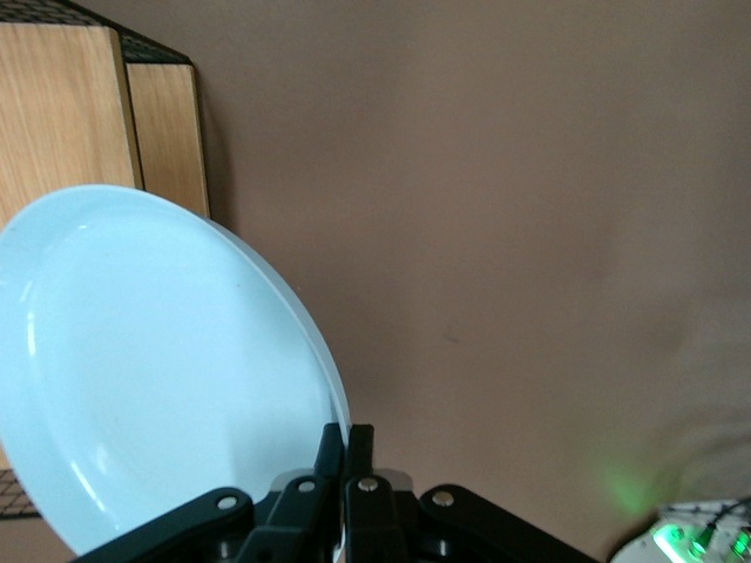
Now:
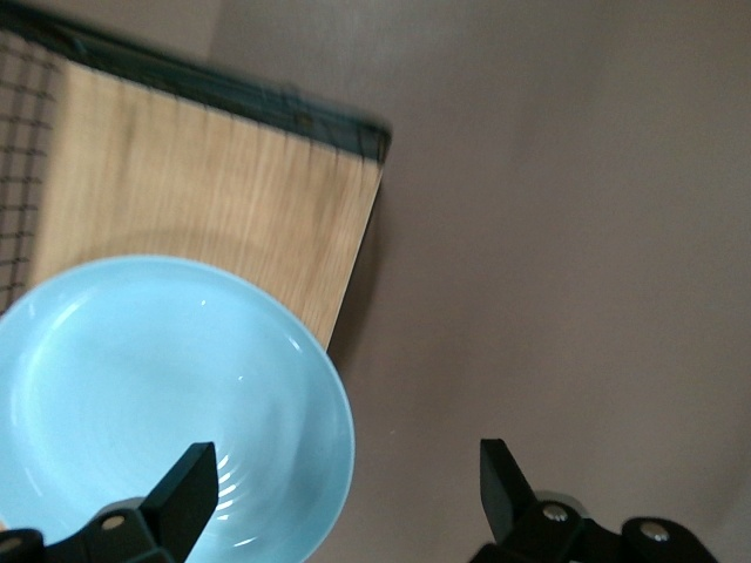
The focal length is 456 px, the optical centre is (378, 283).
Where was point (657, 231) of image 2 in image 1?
[462, 30]
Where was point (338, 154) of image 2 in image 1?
[63, 26]
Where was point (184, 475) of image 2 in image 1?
on the gripper
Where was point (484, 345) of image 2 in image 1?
[346, 187]
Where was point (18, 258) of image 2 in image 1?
out of view
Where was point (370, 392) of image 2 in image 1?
[266, 260]
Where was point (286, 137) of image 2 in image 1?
[12, 24]
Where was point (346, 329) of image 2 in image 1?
[223, 211]
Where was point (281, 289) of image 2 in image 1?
[75, 161]
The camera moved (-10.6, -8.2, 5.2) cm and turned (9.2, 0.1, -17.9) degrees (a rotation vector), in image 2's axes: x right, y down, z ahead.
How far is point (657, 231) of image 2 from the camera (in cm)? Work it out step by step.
Same point in image 1: (462, 30)
Lens distortion: small
With the camera's turn undone = (462, 30) rotated by (-9.2, -0.1, 17.9) degrees = (514, 152)
Shift in x = 514 - 657 = -143 px
Pixels from centre = 514 - 378 = 136 px
Depth = (focal length * move right - pixels from centre * move ahead) / shift = (456 * (-10.6) - 136 * 5.2) / (-143) = (-4833.6 - 707.2) / (-143) = -5540.8 / (-143) = 38.7 cm
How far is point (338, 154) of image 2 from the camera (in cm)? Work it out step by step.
Same point in image 1: (63, 26)
Lens distortion: small
With the camera's turn undone = (63, 26) rotated by (-9.2, -0.1, 17.9) degrees = (164, 39)
Shift in x = 164 - 338 = -174 px
Pixels from centre = 164 - 378 = -214 px
Depth = (focal length * move right - pixels from centre * move ahead) / shift = (456 * (-10.6) - (-214) * 5.2) / (-174) = (-4833.6 - (-1112.8)) / (-174) = -3720.8 / (-174) = 21.4 cm
